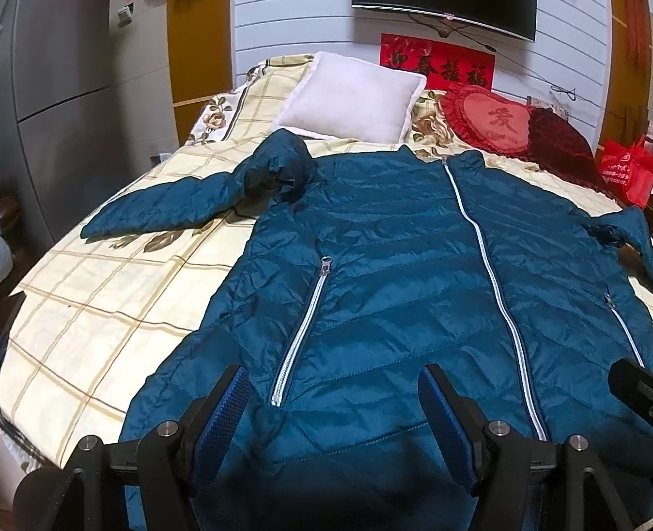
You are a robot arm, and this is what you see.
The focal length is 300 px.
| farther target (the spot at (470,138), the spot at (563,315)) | the spot at (470,138) |
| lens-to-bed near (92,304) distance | 27.7 cm |
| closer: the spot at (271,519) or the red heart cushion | the spot at (271,519) |
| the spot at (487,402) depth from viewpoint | 16.4 cm |
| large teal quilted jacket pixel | (383,280) |
